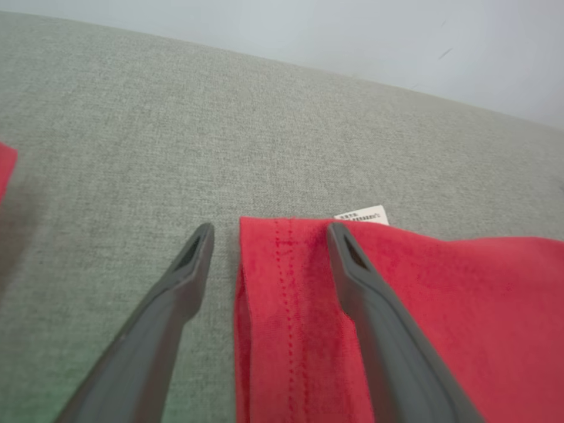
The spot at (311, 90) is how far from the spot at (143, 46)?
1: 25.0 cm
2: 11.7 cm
2: 11.7 cm
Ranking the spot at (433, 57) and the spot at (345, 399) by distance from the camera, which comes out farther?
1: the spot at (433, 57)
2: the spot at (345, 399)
1: the spot at (433, 57)
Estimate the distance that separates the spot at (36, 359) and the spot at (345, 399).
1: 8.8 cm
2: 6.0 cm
1: 8.8 cm
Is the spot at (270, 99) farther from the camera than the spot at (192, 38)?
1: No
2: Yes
1: No
